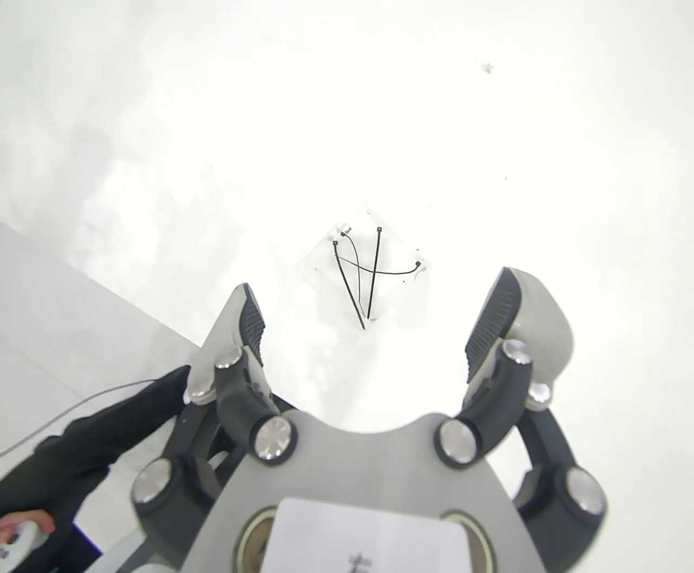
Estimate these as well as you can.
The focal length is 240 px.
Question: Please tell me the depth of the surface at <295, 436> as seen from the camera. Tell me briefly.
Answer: Approximately 5.7 cm.

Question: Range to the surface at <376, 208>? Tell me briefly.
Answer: 25.8 cm, roughly.

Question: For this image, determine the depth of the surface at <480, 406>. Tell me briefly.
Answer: The surface at <480, 406> sits about 6.5 cm away.

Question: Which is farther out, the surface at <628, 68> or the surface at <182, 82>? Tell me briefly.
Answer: It would be the surface at <182, 82>.

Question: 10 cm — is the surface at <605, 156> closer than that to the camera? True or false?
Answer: false

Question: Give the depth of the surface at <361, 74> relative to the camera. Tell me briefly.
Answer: It's about 24.8 cm away.

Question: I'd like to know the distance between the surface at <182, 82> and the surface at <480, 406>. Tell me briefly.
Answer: approx 39.5 cm

